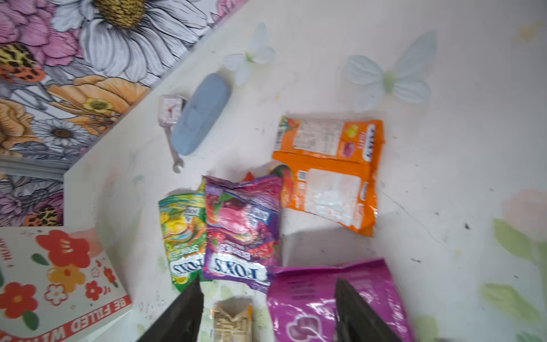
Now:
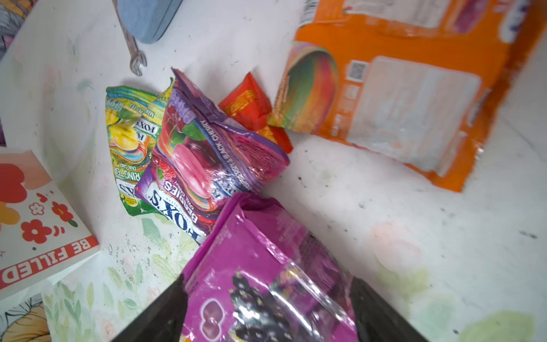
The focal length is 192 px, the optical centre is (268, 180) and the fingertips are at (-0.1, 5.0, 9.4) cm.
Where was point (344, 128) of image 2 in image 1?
[302, 204]
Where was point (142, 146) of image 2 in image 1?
[190, 225]
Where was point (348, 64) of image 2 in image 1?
[297, 172]
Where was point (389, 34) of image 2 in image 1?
[315, 158]
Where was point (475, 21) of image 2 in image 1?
[351, 152]
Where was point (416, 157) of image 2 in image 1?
[341, 218]
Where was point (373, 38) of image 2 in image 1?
[307, 160]
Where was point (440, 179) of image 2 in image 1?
[357, 230]
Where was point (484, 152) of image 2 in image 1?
[378, 212]
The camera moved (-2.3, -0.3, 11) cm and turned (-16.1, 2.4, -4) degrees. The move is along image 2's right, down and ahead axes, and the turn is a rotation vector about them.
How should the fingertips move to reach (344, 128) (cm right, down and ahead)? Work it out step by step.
Match in image 1: (302, 204)
Lens distortion: small
Corrected for the turn = (302, 204) rotated by (16.1, -2.4, 4) degrees = (294, 152)
Shift in x = 294 − 344 = -50 px
Pixels from centre = 294 − 268 = 26 px
Depth = (focal length × move right − pixels from centre × move ahead) / shift = (192 × (-2.3) − 26 × 11) / (-50) = (-441.6 − 286) / (-50) = -727.6 / (-50) = 14.6 cm
Right of the camera ≈ 5.8 cm
Down from the camera ≈ -3.7 cm
Offset = (right, down, depth) − fingertips = (5.8, -3.7, 14.6) − (-0.1, 5.0, 9.4) = (5.9, -8.7, 5.2) cm
Between the fingers? no
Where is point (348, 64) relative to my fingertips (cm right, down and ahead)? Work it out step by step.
Match in image 1: (297, 172)
Lens distortion: small
Corrected for the turn = (297, 172) rotated by (16.1, -2.4, 4) degrees = (293, 118)
Shift in x = 293 − 348 = -55 px
Pixels from centre = 293 − 268 = 25 px
Depth = (focal length × move right − pixels from centre × move ahead) / shift = (192 × (-2.3) − 25 × 11) / (-55) = (-441.6 − 275) / (-55) = -716.6 / (-55) = 13.0 cm
Right of the camera ≈ 5.5 cm
Down from the camera ≈ -7.4 cm
Offset = (right, down, depth) − fingertips = (5.5, -7.4, 13.0) − (-0.1, 5.0, 9.4) = (5.6, -12.4, 3.6) cm
Between the fingers? no
